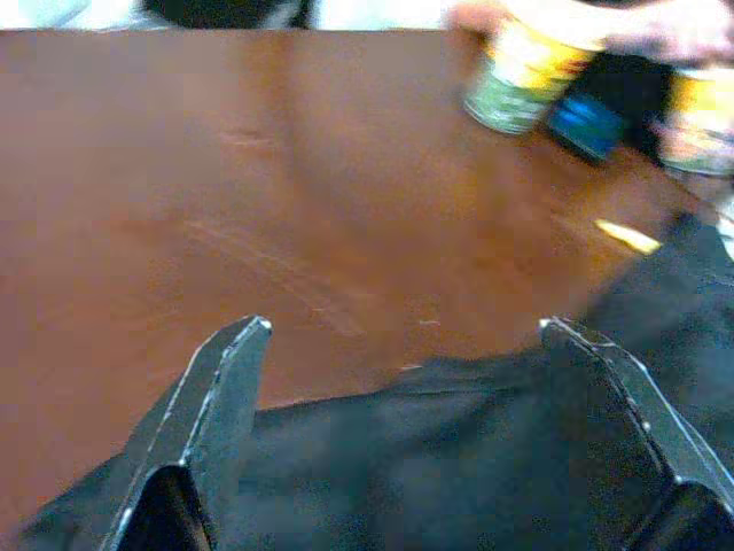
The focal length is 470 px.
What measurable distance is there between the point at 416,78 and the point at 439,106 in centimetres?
4.6

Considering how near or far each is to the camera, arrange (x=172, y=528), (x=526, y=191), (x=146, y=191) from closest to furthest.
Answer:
(x=172, y=528)
(x=146, y=191)
(x=526, y=191)

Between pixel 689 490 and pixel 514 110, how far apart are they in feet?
1.440

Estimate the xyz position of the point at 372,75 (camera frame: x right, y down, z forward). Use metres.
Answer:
(0.003, -0.186, 0.438)

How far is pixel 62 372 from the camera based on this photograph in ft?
0.643

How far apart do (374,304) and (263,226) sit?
3.17 inches

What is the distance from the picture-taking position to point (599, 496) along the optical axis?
0.261ft

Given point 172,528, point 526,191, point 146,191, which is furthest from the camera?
point 526,191

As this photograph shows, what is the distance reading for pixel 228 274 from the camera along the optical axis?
24.7 centimetres

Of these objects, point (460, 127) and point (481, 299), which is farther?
point (460, 127)

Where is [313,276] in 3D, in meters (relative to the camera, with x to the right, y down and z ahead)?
(-0.031, 0.002, 0.261)

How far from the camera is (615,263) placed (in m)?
0.365

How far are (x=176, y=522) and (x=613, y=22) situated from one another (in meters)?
0.504

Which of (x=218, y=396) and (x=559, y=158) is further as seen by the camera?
(x=559, y=158)

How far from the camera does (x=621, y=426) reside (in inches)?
2.98

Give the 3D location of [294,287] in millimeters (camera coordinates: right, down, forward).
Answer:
(-41, 8, 253)

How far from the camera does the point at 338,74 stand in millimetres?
423

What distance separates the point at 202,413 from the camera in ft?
0.234

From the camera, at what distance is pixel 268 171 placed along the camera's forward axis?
1.009 feet

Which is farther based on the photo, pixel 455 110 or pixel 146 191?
pixel 455 110

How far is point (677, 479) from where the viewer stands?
64mm

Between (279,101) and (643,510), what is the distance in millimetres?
360
